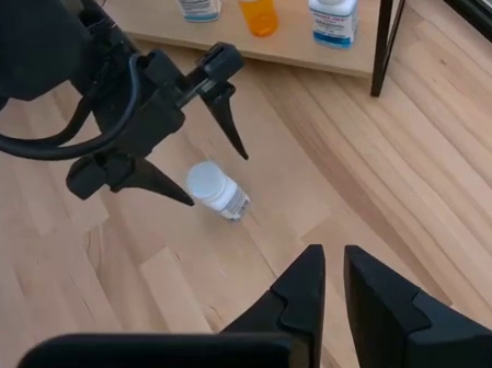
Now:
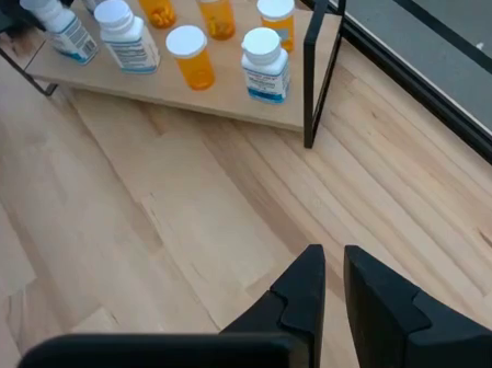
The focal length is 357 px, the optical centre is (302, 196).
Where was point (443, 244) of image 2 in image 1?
out of view
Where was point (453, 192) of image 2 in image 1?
out of view
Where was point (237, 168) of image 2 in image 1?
[294, 117]
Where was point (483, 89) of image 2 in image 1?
out of view
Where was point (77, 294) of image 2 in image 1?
[145, 233]
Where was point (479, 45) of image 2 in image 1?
out of view
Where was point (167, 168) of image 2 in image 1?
hidden
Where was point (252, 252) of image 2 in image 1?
[308, 201]
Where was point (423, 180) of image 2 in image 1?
out of view
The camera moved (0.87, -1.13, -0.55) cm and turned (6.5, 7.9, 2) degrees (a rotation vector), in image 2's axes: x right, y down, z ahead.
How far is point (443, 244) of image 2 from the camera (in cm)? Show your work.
Match in image 1: out of view, so can't triangulate
Estimated depth ≈ 42.0 cm
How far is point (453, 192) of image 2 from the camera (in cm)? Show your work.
Match in image 1: out of view, so can't triangulate
Estimated depth ≈ 44.6 cm
